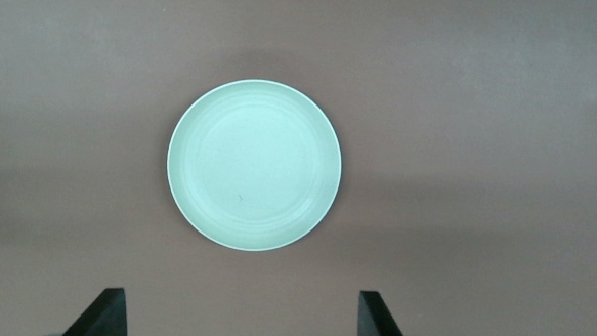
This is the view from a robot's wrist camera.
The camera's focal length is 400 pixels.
(1) Depth reading at the plate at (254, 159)? Reply in plain English.
Solution: I'd say 0.528 meters.
(2) Tell me whether the plate is above or below the gripper axis in the wrist view, and how far. Reply in plain English.
Solution: The plate is 0.012 meters up.
